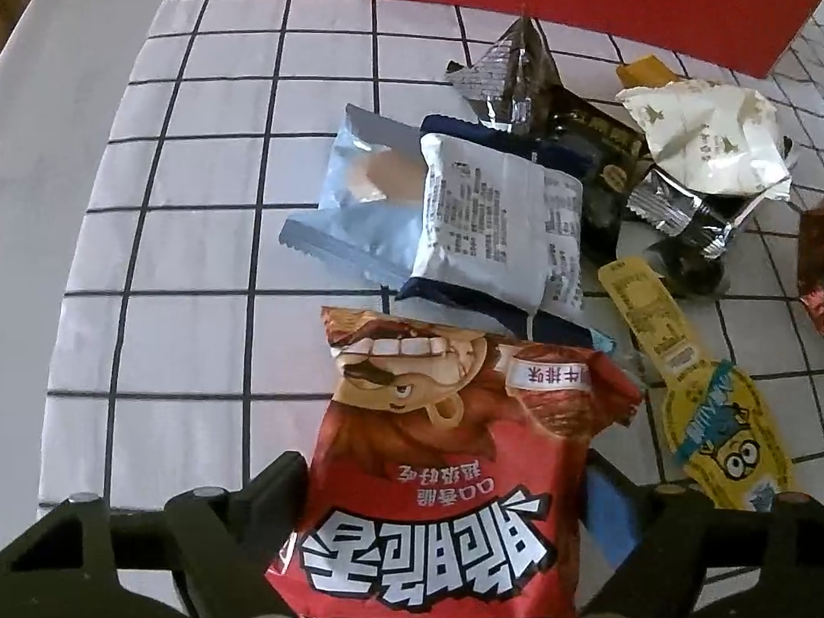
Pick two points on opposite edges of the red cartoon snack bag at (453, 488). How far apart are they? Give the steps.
True span ≈ 6.3 cm
Edges: (313, 459), (578, 515)
Apparent span = √((578 - 313)² + (515 - 459)²) = 271 px
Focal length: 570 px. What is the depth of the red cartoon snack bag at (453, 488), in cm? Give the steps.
Distance from the camera = focal length × true span / apparent span = 570 × 6.3 / 271 = 13.3 cm
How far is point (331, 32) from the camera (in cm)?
25.9
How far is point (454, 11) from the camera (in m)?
0.284
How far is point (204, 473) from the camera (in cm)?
16.3
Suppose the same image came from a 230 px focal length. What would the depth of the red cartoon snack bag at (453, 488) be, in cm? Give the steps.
Distance from the camera = focal length × true span / apparent span = 230 × 6.3 / 271 = 5.3 cm
